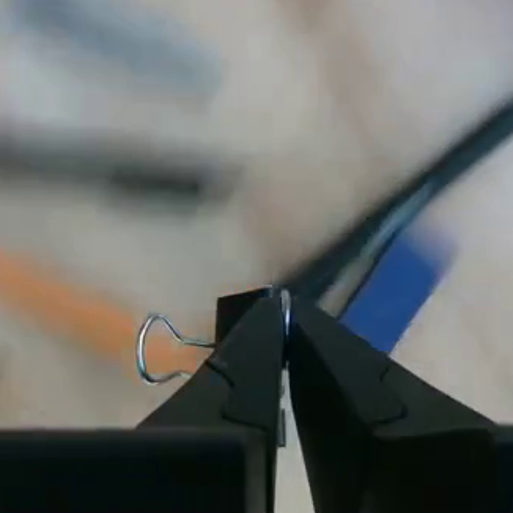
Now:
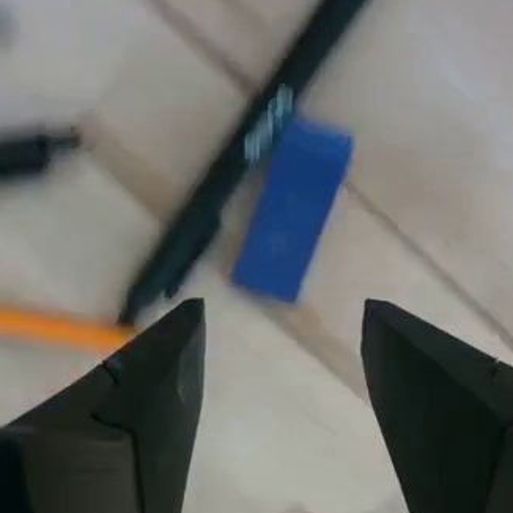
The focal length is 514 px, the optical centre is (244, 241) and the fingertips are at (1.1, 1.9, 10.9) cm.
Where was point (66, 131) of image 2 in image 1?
[218, 176]
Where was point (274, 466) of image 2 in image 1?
out of view
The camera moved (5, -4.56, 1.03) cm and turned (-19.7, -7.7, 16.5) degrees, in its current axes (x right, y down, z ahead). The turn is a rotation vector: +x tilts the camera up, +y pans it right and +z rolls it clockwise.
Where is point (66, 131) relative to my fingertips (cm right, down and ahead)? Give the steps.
In image 1: (218, 176)
Lens distortion: small
With the camera's turn undone = (218, 176) rotated by (19.7, 7.7, -16.5) degrees = (241, -16)
Shift in x = 241 − 66 = 175 px
Pixels from centre = 241 − 244 = -3 px
Depth = (focal length × move right − pixels from centre × move ahead) / shift = (514 × 5 − (-3) × 1.03) / 175 = (2570 − (-3.09)) / 175 = 2573.09 / 175 = 14.7 cm
Right of the camera = (x − centre x) × depth / focal length = (66 − 244) × 14.7 / 514 = -5.1 cm
Down from the camera = (y − centre y) × depth / focal length = (131 − 241) × 14.7 / 514 = -3.1 cm
From the fingertips = (right, down, depth) − fingertips = (-5.1, -3.1, 14.7) − (1.1, 1.9, 10.9) = (-6.2, -5.0, 3.8) cm
Is that point where the fingertips would close? no
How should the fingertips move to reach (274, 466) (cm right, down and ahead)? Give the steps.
In image 1: out of view, so can't triangulate
Depth by eye ≈ 16.8 cm
Right of the camera = (x − centre x) × depth / focal length = (274 − 244) × 16.8 / 514 = 1.0 cm
Down from the camera = (y − centre y) × depth / focal length = (466 − 241) × 16.8 / 514 = 7.4 cm
From the fingertips = (right, down, depth) − fingertips = (1.0, 7.4, 16.8) − (1.1, 1.9, 10.9) = (-0.1, 5.5, 5.9) cm
Is that point where the fingertips would close? no
